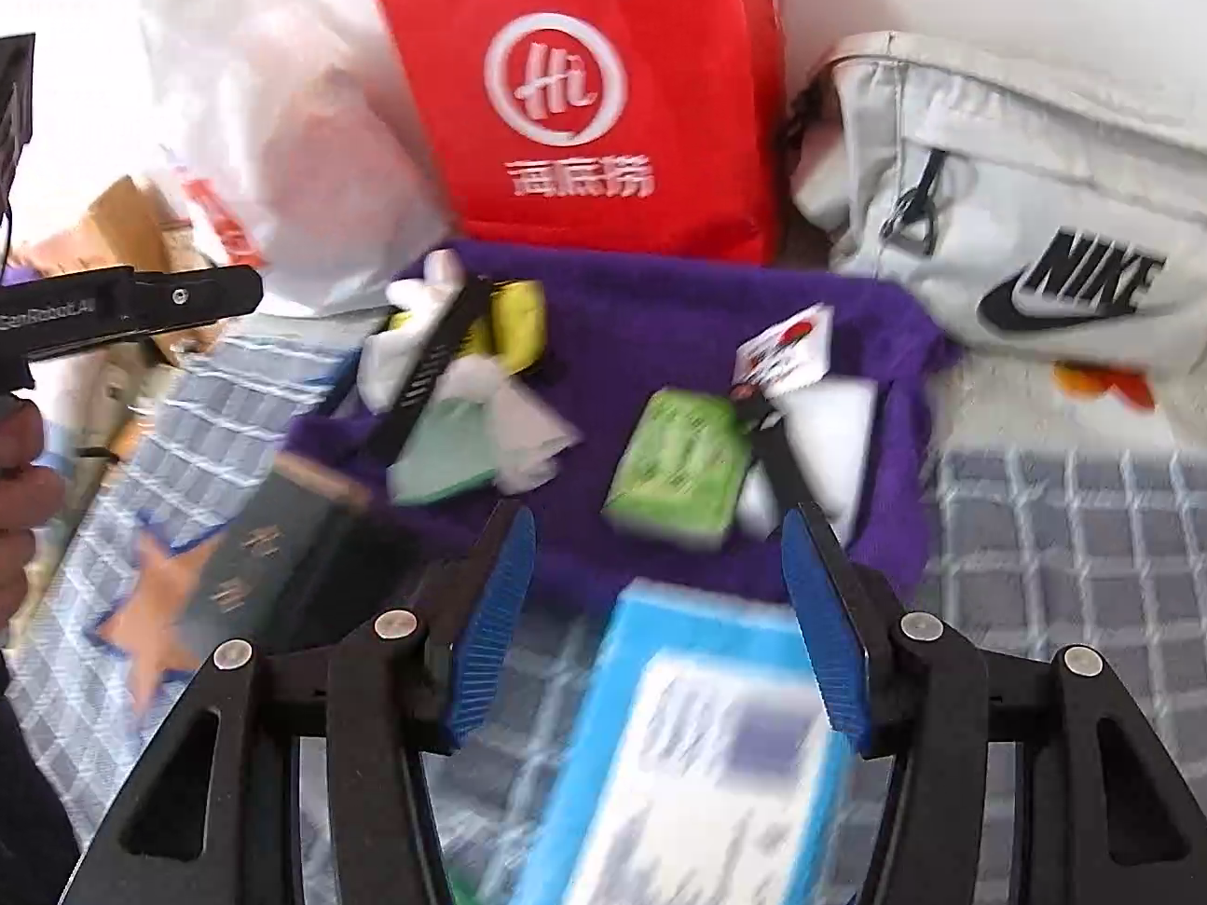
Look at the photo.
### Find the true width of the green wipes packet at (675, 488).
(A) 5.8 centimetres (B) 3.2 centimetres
(A)

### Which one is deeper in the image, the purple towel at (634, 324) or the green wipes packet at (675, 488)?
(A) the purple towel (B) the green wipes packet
(A)

